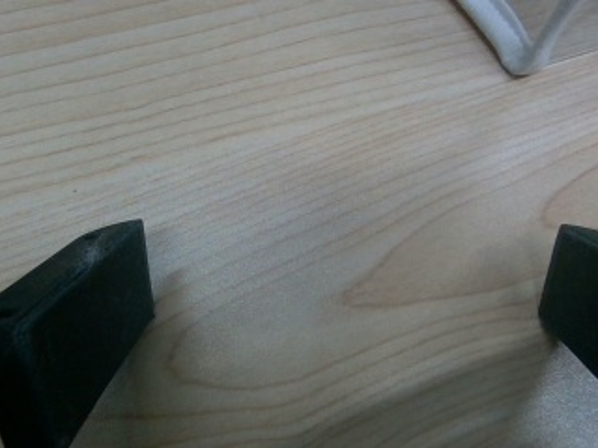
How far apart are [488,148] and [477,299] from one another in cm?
4.7

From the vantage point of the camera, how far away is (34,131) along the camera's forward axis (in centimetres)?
12.3

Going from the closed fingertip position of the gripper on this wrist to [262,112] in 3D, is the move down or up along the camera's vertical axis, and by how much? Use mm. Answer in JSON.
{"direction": "up", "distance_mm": 42}

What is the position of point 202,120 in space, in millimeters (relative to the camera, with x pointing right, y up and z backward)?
(-29, 32, -124)

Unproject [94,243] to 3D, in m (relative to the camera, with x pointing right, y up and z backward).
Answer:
(-0.038, -0.004, -0.076)

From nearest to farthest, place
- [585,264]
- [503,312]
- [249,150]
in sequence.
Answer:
[585,264]
[503,312]
[249,150]

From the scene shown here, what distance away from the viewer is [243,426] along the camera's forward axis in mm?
90

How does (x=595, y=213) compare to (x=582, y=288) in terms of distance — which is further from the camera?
(x=595, y=213)

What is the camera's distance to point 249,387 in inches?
3.65

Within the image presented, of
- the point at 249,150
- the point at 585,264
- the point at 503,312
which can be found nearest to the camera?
the point at 585,264

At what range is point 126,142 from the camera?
0.121m

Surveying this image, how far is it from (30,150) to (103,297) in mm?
75

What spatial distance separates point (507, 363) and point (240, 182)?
0.269ft

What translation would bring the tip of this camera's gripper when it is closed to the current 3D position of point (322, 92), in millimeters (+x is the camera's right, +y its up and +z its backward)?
(-5, 49, -15)

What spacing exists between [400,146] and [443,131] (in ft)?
0.048

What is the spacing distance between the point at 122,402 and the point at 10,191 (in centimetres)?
6.8

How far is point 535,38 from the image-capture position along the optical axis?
0.138m

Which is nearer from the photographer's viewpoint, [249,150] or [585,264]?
[585,264]

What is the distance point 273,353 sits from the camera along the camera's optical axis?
9.6 centimetres

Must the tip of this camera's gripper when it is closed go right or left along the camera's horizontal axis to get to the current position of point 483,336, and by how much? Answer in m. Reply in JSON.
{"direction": "right", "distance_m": 0.031}

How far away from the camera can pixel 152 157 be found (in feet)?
0.390

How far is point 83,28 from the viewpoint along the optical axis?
141mm

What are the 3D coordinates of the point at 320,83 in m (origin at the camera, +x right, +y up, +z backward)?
(0.007, 0.045, -0.130)

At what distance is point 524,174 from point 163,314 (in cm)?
10.6

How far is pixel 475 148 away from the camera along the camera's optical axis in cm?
11.9

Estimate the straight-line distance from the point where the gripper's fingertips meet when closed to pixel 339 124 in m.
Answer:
0.039
